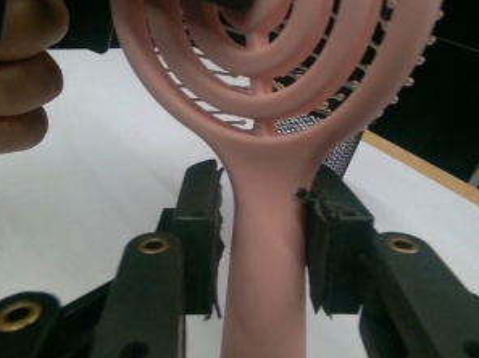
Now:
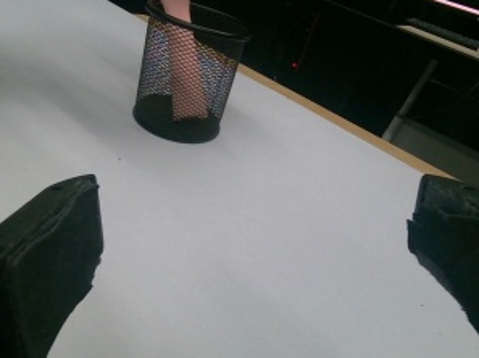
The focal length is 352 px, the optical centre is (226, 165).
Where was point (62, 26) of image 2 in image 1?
hidden
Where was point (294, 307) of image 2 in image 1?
out of view
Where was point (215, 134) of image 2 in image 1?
hidden
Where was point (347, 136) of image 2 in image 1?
[470, 205]
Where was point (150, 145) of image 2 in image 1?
hidden
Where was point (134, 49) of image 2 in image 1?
hidden
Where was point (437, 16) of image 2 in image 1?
out of view
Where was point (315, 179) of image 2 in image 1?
hidden
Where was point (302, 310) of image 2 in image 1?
out of view
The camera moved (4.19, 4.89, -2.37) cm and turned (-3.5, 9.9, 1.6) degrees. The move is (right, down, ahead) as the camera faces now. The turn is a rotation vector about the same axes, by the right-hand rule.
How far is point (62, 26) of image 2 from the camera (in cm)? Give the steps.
Same point in image 1: hidden, so can't triangulate
Depth by eye ≈ 46.3 cm
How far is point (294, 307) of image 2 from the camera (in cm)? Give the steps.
Same point in image 1: out of view, so can't triangulate
Depth by eye ≈ 19.5 cm
